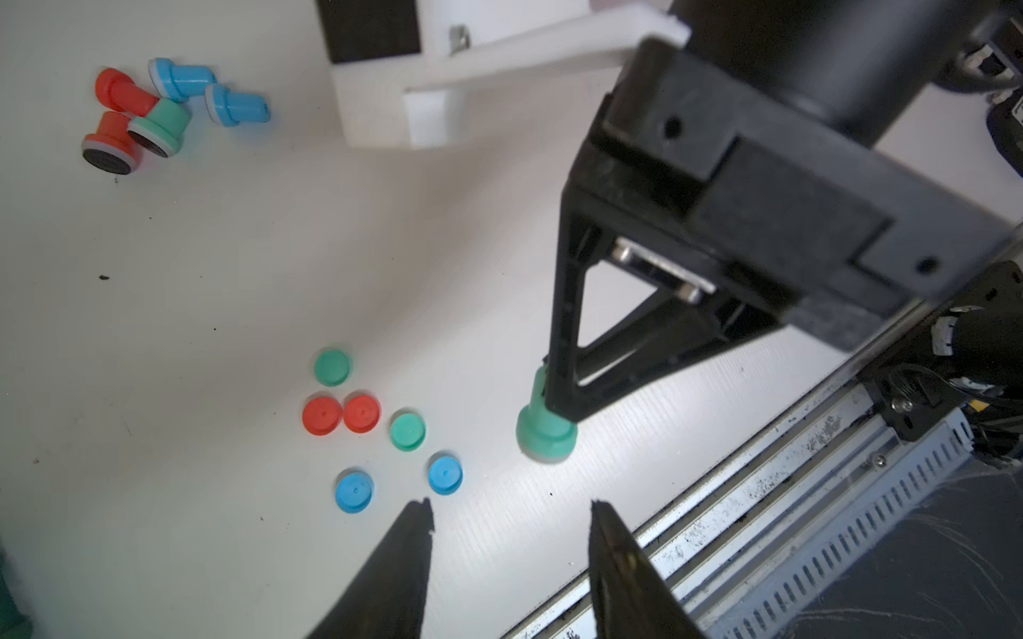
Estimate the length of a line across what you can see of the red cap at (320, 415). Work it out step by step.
Actual span ≈ 2.9 cm
Opposite edges: (305, 426), (339, 403)
Span in the image = √((339 - 305)² + (426 - 403)²) = 41 px
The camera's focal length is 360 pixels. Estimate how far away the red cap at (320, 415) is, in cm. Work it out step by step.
Distance from the camera = focal length · actual span / span in the image = 360 · 2.9 / 41 = 25.5 cm
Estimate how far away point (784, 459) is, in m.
0.308
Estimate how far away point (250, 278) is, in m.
0.271
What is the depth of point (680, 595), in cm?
28.9
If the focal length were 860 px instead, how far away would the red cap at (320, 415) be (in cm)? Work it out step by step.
Distance from the camera = focal length · actual span / span in the image = 860 · 2.9 / 41 = 60.8 cm
